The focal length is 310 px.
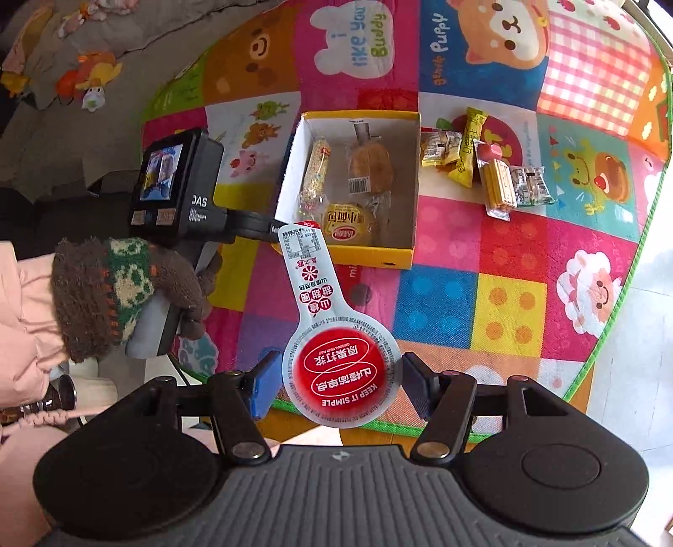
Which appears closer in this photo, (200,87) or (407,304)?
(407,304)

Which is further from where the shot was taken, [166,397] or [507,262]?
[507,262]

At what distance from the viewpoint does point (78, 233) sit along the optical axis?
121.9 cm

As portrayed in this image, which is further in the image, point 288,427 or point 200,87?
point 200,87

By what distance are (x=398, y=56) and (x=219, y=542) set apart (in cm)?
52.4

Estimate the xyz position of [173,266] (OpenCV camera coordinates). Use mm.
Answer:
(-127, -15, 211)

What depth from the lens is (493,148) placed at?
1.186 ft

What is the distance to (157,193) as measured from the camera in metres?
0.21

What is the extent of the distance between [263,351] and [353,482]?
0.36 m

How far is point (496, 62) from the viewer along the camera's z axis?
0.33 m

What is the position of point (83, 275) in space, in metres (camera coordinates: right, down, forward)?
(-0.180, -0.008, 0.164)

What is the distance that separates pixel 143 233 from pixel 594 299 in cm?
52.3

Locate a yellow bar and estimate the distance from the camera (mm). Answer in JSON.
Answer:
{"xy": [467, 147], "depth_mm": 378}

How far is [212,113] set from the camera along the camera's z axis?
0.50 meters

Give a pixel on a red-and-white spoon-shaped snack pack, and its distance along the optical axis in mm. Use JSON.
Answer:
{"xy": [332, 336], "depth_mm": 126}

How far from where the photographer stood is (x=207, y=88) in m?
0.47

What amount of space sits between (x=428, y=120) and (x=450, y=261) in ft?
0.74

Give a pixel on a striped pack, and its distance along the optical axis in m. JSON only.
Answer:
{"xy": [532, 185], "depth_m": 0.351}

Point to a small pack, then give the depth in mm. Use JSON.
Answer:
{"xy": [439, 147], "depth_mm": 389}

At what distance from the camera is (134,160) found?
0.81m

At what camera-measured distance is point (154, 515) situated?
3.4 cm
